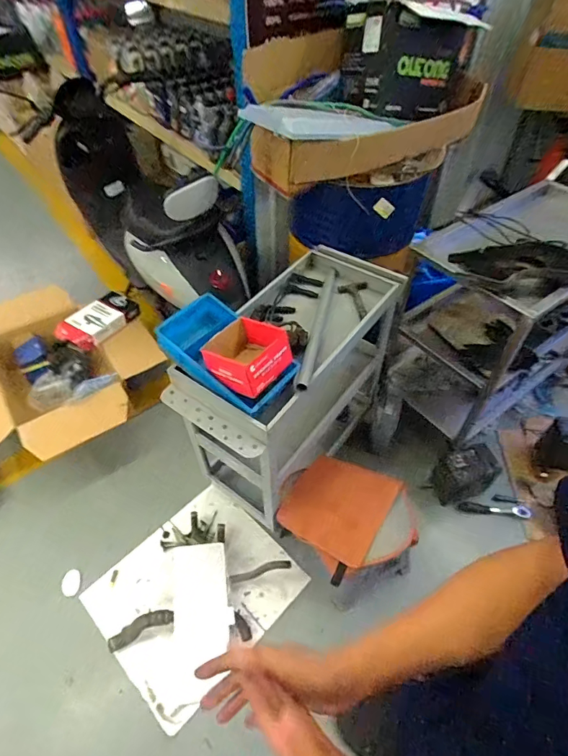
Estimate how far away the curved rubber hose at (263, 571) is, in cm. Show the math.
Edge pixels: (229, 580), (291, 562)
Actual span ≈ 22.2 cm
Span in the image = √((291 - 229)² + (580 - 562)²) = 65 px
Focal length ≈ 430 px
Distance from the camera = focal length × actual span / span in the image = 430 × 22.2 / 65 = 146.9 cm
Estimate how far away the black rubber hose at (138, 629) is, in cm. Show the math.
Edge pixels: (107, 645), (172, 611)
Actual span ≈ 23.3 cm
Span in the image = √((172 - 107)² + (645 - 611)²) = 73 px
Distance from the camera = focal length × actual span / span in the image = 430 × 23.3 / 73 = 137.2 cm
